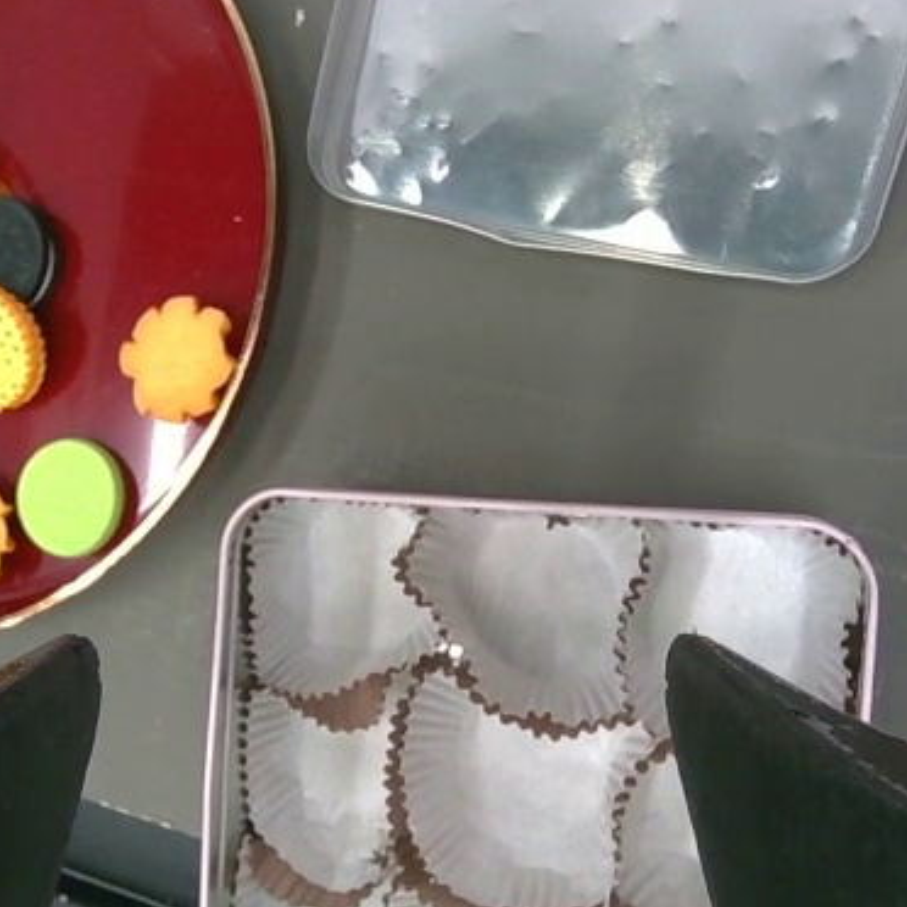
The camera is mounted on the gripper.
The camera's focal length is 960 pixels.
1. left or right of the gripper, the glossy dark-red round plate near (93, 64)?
left
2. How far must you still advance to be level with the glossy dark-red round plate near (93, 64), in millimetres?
286
